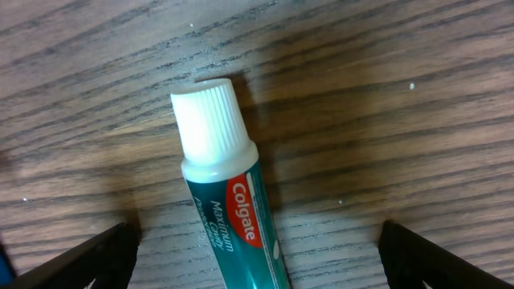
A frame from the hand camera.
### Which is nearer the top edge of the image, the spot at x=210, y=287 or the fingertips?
The fingertips

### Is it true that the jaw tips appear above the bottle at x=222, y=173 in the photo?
No

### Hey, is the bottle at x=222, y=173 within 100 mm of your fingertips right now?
Yes

